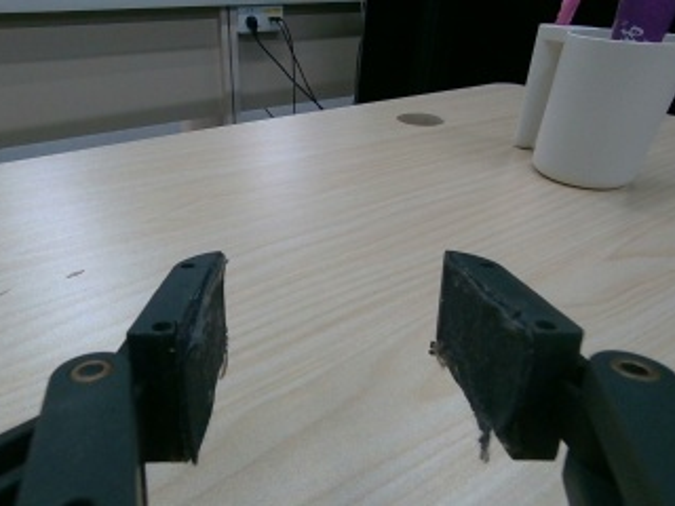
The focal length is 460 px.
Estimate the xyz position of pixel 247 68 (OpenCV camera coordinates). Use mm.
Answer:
(-321, -658, 1606)

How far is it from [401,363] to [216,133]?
0.320m

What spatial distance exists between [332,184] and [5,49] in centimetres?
131.6

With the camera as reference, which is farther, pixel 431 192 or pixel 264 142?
pixel 264 142

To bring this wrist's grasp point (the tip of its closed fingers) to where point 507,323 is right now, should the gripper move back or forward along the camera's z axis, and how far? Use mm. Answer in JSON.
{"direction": "back", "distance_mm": 35}

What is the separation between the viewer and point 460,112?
0.522 meters

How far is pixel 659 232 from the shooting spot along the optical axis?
29.4 cm

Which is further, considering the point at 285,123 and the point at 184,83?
the point at 184,83

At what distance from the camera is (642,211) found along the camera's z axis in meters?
0.320

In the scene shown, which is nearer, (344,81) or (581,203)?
(581,203)

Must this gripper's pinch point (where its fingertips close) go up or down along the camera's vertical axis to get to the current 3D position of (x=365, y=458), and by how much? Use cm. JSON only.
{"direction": "down", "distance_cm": 5.9}

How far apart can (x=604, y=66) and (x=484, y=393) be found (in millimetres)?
294

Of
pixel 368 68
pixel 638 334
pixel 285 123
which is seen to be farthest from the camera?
pixel 368 68

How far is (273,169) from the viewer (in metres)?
0.356

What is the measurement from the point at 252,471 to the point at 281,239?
0.472 feet

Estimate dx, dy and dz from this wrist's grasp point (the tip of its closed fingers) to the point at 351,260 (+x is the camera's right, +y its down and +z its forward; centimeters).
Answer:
(0.7, -0.4, 13.4)

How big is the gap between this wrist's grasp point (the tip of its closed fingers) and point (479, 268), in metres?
0.034

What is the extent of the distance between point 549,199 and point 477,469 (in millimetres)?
232

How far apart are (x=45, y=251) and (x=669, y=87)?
1.279 feet

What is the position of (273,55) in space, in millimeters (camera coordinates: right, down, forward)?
(-233, -709, 1626)

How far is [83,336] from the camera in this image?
7.30 inches

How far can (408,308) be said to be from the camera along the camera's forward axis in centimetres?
21.6

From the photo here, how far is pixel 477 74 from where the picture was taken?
1341mm

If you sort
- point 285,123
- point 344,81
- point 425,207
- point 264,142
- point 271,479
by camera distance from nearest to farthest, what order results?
1. point 271,479
2. point 425,207
3. point 264,142
4. point 285,123
5. point 344,81

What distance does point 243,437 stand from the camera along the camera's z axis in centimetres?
15.1

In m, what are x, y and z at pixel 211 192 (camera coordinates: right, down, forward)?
(-0.088, -0.042, 0.313)

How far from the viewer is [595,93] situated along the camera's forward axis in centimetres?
31.1
